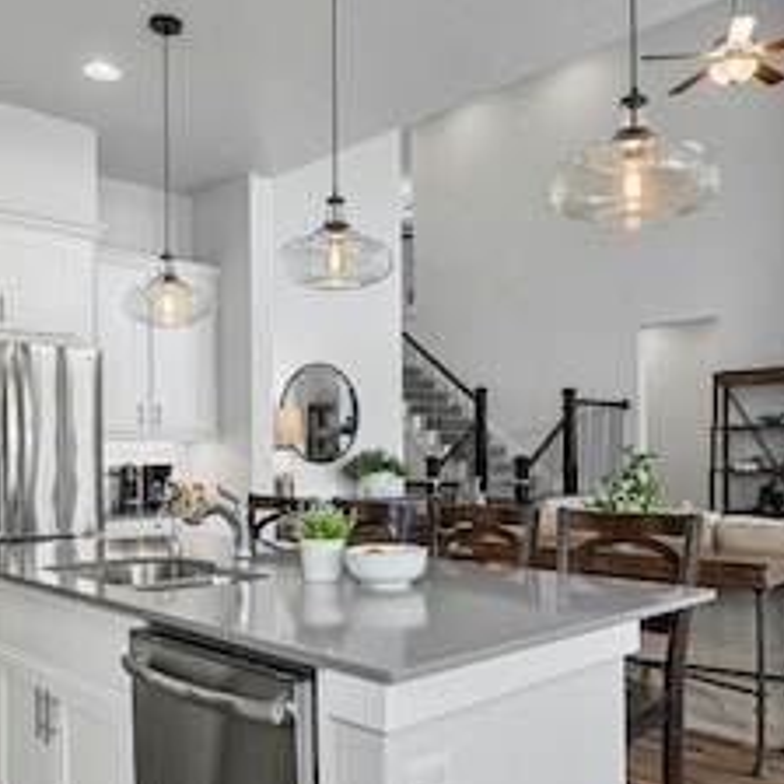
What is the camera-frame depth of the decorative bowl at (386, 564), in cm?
220.9
